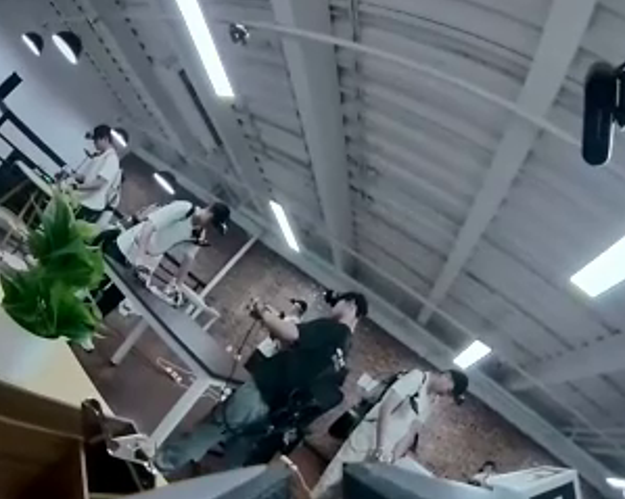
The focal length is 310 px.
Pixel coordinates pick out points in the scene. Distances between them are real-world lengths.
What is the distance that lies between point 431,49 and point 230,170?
12.946ft

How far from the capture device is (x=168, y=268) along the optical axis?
4.842 meters

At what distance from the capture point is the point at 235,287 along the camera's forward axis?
4.884 meters

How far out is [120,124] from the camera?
210.25 inches

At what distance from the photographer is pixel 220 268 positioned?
499.9cm

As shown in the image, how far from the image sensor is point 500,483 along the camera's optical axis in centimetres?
19.6

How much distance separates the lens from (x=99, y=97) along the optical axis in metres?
4.797

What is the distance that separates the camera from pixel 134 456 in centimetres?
25.9

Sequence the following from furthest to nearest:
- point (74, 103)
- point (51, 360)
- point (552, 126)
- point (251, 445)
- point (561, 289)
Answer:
point (74, 103), point (561, 289), point (251, 445), point (552, 126), point (51, 360)

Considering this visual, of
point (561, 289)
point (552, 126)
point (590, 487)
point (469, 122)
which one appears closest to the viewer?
point (552, 126)

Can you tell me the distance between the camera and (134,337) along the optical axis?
233.6 centimetres

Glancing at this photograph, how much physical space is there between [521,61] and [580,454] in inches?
204.14

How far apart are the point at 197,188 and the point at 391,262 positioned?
3592mm

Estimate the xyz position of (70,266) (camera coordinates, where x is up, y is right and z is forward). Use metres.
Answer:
(-0.011, -0.327, 0.370)

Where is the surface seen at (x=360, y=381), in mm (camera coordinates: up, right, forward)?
(-1870, 688, 4186)

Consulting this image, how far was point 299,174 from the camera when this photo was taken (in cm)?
429.4

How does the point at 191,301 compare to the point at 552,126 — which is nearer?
the point at 552,126

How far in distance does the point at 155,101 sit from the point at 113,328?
3.745m

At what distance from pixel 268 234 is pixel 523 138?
4.151m

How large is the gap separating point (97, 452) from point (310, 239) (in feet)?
15.572

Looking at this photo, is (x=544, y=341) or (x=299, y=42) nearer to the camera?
(x=299, y=42)

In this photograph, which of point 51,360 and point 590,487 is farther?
point 590,487

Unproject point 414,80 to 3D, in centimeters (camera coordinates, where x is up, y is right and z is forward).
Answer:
(118.2, 68.3, 204.2)
